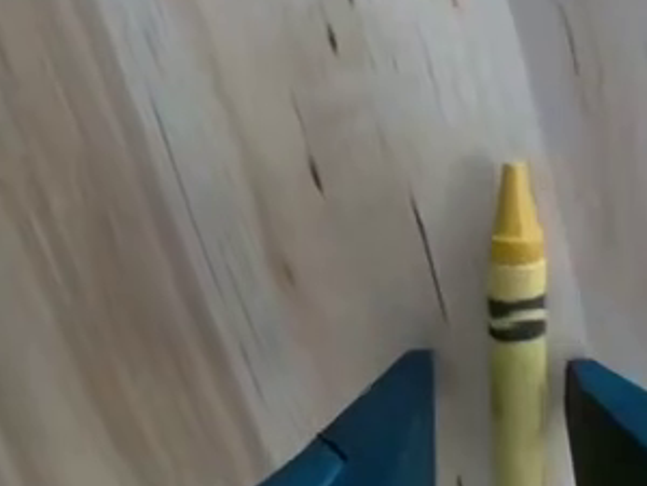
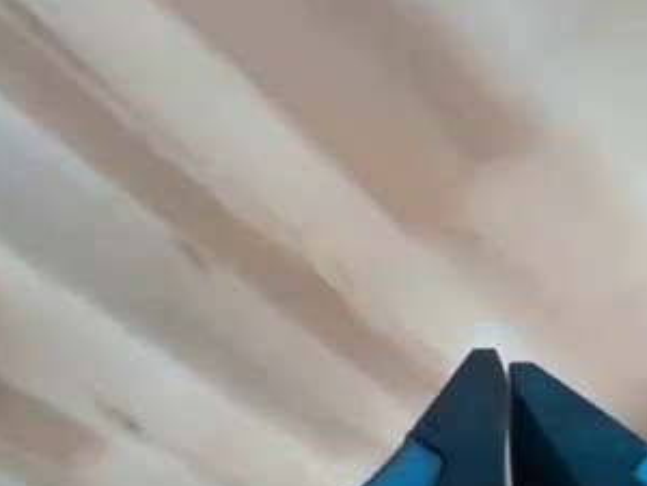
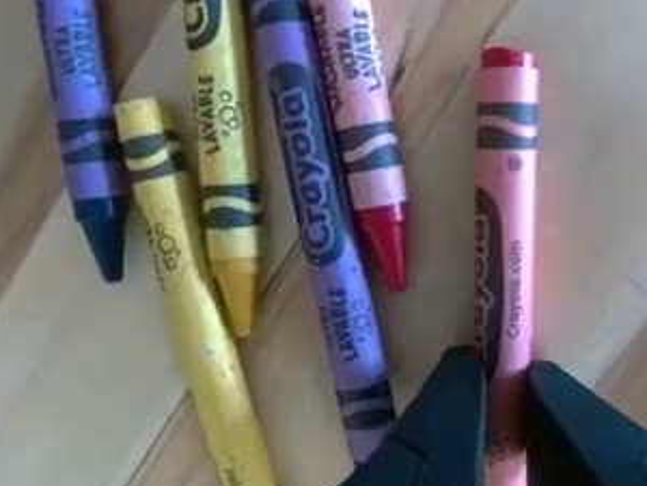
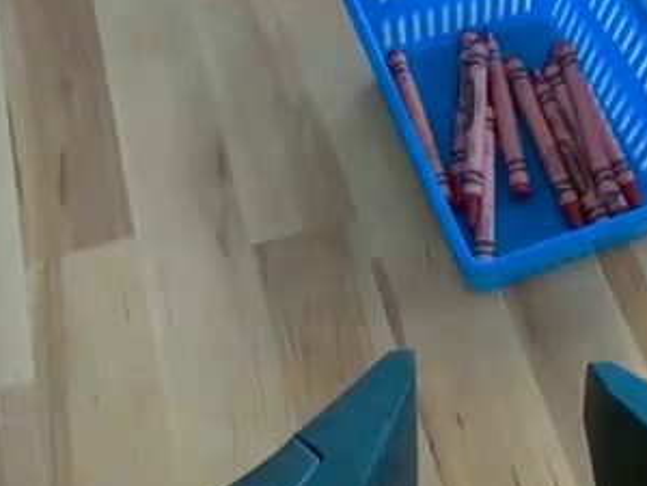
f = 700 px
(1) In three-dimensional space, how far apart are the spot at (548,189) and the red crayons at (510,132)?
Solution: 30mm
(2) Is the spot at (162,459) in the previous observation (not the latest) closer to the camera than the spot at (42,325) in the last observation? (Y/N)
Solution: Y
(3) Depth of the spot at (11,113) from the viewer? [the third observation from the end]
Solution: 153mm
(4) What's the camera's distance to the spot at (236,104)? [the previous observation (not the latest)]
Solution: 92mm
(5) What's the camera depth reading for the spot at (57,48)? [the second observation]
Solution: 138mm
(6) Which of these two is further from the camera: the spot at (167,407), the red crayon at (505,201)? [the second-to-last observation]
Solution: the spot at (167,407)
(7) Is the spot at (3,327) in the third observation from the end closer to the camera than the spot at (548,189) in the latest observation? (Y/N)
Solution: Y
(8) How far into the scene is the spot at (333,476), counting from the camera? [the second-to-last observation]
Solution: 104mm
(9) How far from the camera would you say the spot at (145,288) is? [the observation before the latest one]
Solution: 107mm
